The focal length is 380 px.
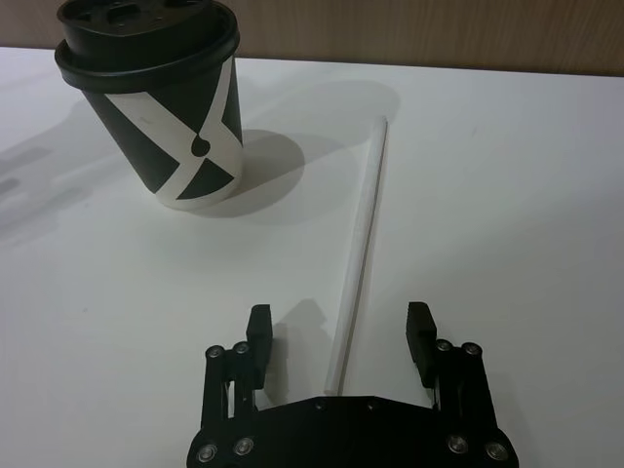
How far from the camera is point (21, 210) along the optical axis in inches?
9.90

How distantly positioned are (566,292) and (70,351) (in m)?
0.239

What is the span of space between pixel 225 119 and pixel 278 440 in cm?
16.2

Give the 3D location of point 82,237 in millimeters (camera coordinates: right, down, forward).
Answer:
(-141, 2, 231)

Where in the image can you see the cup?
(161, 108)

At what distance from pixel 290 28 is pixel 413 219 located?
9.75 inches

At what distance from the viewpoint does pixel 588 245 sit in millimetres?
203

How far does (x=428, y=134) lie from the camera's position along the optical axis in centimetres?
28.1

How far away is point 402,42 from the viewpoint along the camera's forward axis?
348mm

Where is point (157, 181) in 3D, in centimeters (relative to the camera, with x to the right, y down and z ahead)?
(-9.1, -3.0, 22.1)

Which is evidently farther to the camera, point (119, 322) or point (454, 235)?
point (454, 235)

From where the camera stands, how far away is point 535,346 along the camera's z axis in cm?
16.7

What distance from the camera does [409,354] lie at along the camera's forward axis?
168mm

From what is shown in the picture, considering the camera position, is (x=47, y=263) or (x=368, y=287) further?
(x=47, y=263)

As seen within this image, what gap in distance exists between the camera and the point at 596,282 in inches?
7.37

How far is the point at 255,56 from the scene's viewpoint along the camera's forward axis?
39.2 cm

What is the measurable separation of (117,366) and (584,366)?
20.3cm

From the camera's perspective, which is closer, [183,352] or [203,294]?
[183,352]

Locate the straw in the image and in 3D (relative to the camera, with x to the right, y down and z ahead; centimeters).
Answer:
(363, 245), at (2.7, 0.6, 21.3)
